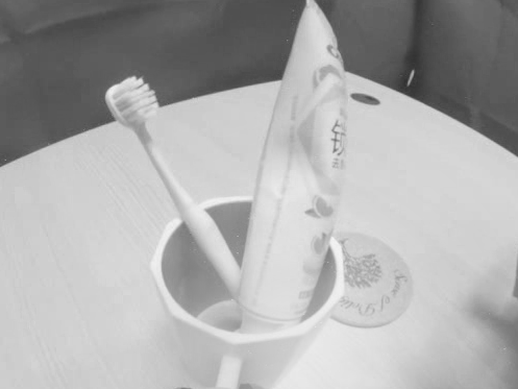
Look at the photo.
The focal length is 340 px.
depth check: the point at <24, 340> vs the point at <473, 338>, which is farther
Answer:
the point at <473, 338>
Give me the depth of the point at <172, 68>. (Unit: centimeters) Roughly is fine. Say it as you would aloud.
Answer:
fifty-one centimetres
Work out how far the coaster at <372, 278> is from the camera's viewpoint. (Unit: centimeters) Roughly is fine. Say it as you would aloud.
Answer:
twenty-five centimetres
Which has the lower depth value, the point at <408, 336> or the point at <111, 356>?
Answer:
the point at <111, 356>
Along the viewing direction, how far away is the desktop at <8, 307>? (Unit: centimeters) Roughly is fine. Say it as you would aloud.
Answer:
nineteen centimetres
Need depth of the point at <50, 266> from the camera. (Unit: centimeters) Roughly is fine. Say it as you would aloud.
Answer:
twenty-three centimetres
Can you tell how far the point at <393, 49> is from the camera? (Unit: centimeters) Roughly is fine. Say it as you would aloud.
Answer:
seventy-nine centimetres
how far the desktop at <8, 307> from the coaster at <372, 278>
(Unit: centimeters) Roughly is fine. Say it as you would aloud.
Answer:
thirty centimetres
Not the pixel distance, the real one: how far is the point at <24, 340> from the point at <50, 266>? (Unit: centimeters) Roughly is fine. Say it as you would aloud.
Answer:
eight centimetres
